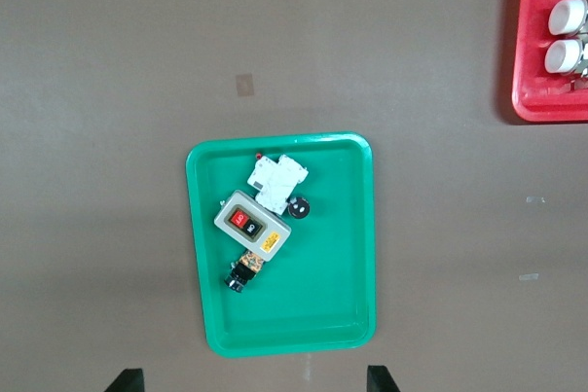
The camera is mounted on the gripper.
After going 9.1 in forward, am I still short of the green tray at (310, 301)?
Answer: Yes.
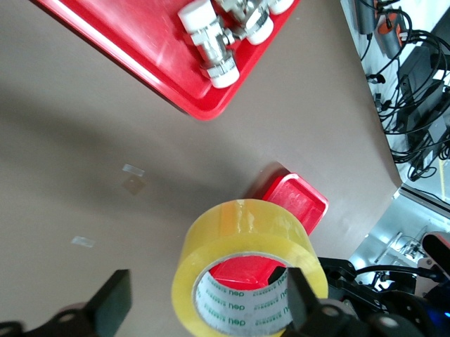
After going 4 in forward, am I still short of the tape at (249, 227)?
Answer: No.
